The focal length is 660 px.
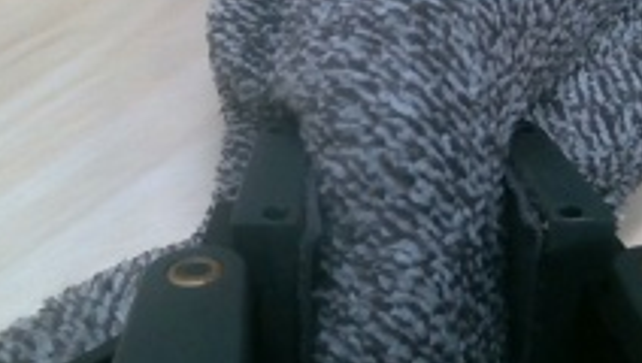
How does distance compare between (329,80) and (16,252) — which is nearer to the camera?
(329,80)

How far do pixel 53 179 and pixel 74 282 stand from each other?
2.2cm

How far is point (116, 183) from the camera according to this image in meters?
0.138

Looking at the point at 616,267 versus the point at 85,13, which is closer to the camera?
the point at 616,267

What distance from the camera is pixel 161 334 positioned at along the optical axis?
58 millimetres

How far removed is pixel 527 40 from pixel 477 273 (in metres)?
0.031

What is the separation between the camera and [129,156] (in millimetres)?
140

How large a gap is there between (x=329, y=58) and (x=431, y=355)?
3.5 centimetres

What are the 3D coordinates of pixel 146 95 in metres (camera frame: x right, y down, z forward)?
(-0.038, -0.019, 0.145)

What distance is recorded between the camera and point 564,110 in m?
0.090

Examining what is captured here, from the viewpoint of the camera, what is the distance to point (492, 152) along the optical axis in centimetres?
7.4

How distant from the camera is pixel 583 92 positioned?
0.090m

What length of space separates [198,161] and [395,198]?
0.258 ft

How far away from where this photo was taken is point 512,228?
7.1 centimetres

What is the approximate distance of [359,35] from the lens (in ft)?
0.251

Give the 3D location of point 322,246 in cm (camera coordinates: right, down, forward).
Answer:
(0.0, 0.7, 7.2)

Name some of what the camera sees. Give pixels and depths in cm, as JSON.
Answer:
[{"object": "grey cloth", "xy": [477, 65], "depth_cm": 7.5}]
